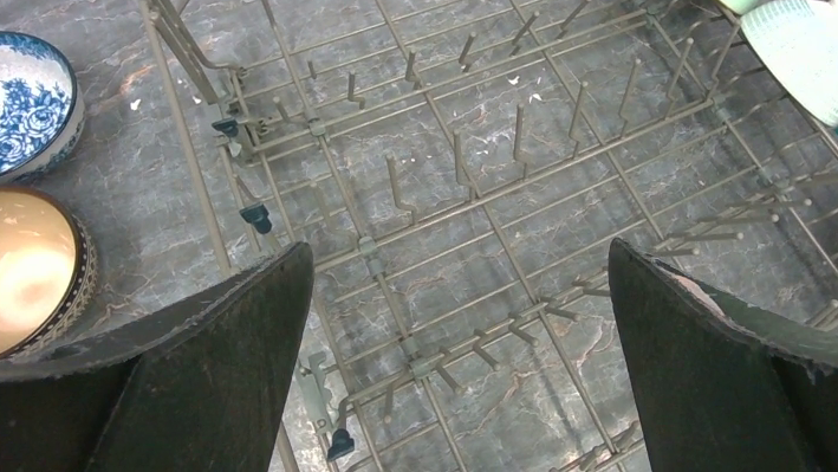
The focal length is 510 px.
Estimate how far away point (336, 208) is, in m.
0.396
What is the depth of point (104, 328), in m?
0.349
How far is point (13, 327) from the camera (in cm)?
33.2
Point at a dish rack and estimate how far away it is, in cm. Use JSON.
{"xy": [532, 111], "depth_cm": 44.4}
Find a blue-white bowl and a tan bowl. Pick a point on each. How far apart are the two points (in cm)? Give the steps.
Blue-white bowl: pixel (20, 105), depth ≈ 38.7 cm
Tan bowl: pixel (24, 250), depth ≈ 34.8 cm
Offset in the image plane ≈ 11.2 cm
Depth offset = 38.7 - 34.8 = 3.9 cm
Distance = √(offset in the image plane² + depth offset²) = √(11.2² + 3.9²) = 11.9 cm
